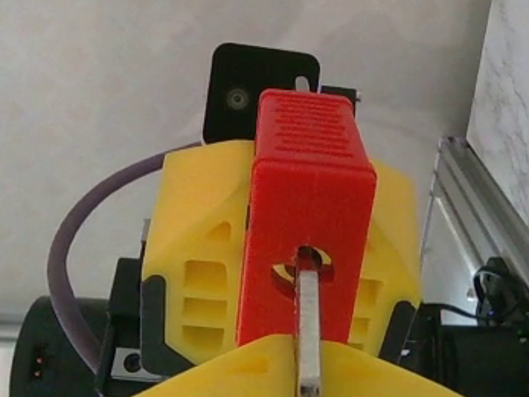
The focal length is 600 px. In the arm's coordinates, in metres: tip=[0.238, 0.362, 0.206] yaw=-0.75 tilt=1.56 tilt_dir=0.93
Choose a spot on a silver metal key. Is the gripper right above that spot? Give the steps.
Silver metal key: pixel (311, 325)
Spot straight below the gripper: right of the image
Offset right in the image ≈ 0.014 m, ignoring height (the point only appears left of the landing spot because of the viewpoint)
Offset up in the image ≈ -0.003 m
Image right, in the arm's axes = (cos(yaw), sin(yaw)) = (cos(-0.75), sin(-0.75)) = (0.732, -0.682)
Image up, in the arm's axes = (-sin(yaw), cos(yaw)) = (0.682, 0.732)
Move = offset right * image right + offset up * image up = 0.014 * (0.732, -0.682) + (-0.003) * (0.682, 0.732) = (0.008, -0.012) m
New position = tip + move = (0.238, 0.362) + (0.008, -0.012) = (0.246, 0.350) m
Distance to move = sqrt(0.008^2 + (-0.012)^2) = 0.014 m
Lined up (within 0.02 m)? 0.014 < 0.02, so yes
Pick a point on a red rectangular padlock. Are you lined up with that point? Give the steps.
Red rectangular padlock: pixel (311, 203)
Spot straight below the gripper: right of the image
Offset right in the image ≈ 0.016 m, ignoring height (the point only appears left of the landing spot because of the viewpoint)
Offset up in the image ≈ 0.022 m
Image right, in the arm's axes = (cos(yaw), sin(yaw)) = (cos(-0.75), sin(-0.75)) = (0.732, -0.682)
Image up, in the arm's axes = (-sin(yaw), cos(yaw)) = (0.682, 0.732)
Move = offset right * image right + offset up * image up = 0.016 * (0.732, -0.682) + 0.022 * (0.682, 0.732) = (0.027, 0.005) m
New position = tip + move = (0.238, 0.362) + (0.027, 0.005) = (0.265, 0.367) m
Distance to move = sqrt(0.027^2 + 0.005^2) = 0.027 m
Lined up (within 0.02 m)? 0.027 >= 0.02, so no
